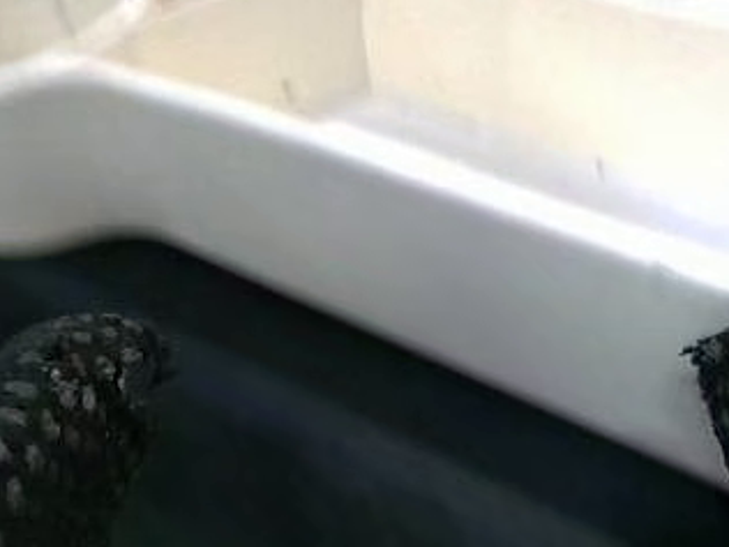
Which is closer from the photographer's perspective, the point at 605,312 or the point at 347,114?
the point at 605,312

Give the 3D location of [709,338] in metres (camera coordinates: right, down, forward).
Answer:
(0.037, 0.007, 0.100)

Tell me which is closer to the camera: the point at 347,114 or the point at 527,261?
the point at 527,261

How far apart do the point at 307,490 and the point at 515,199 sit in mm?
69

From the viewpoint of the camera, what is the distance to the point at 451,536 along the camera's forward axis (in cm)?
13.2

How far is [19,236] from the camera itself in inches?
6.47

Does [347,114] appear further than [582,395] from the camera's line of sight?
Yes

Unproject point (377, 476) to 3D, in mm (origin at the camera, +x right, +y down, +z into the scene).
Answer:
(2, 30, 138)

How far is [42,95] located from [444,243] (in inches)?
2.62

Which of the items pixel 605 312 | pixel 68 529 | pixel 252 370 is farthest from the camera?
pixel 252 370

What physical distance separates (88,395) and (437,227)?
0.046 metres

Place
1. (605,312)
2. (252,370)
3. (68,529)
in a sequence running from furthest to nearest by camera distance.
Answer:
(252,370) > (605,312) > (68,529)

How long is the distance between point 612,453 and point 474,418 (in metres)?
0.019

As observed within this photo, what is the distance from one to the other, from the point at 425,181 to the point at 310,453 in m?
0.058

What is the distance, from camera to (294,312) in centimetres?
14.8

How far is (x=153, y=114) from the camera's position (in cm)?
12.9

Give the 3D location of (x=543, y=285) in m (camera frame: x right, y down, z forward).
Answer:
(0.021, 0.001, 0.108)

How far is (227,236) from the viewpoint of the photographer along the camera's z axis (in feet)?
0.468

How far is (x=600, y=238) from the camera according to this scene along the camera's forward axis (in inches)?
3.95

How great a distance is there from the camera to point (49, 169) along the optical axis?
0.489 ft

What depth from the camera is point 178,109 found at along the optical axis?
124 mm

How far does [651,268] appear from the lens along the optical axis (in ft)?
0.324
